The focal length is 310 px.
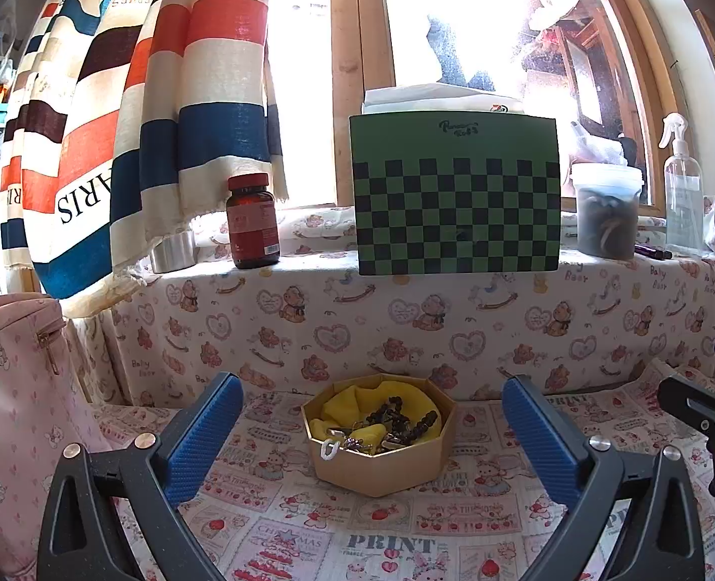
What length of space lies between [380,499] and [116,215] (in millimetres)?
342

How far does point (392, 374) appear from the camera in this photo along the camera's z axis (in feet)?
0.999

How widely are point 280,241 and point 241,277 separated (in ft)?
0.343

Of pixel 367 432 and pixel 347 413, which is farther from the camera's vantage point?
pixel 347 413

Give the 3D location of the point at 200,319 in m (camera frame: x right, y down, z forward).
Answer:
(-0.183, 0.034, 0.325)

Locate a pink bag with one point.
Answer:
(14, 402)

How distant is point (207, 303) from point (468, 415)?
0.301 meters

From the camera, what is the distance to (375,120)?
0.703ft

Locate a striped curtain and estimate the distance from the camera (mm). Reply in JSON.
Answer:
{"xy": [171, 101], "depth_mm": 221}

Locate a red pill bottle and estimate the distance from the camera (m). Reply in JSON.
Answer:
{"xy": [252, 222], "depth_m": 0.308}

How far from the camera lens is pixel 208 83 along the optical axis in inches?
8.99

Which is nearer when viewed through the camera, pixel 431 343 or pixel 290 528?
pixel 290 528

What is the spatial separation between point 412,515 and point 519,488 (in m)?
0.082

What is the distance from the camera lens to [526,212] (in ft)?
0.710

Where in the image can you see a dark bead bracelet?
(397, 414)

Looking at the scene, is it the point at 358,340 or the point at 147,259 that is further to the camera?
the point at 147,259

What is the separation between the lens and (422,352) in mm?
294

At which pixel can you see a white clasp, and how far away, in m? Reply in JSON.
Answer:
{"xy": [328, 447], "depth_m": 0.189}

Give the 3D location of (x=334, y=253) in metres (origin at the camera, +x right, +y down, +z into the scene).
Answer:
(-0.027, -0.043, 0.357)

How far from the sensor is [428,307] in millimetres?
277

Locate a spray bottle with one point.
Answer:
(683, 186)

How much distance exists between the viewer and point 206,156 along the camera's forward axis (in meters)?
0.261

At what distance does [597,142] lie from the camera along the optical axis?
14.44 inches
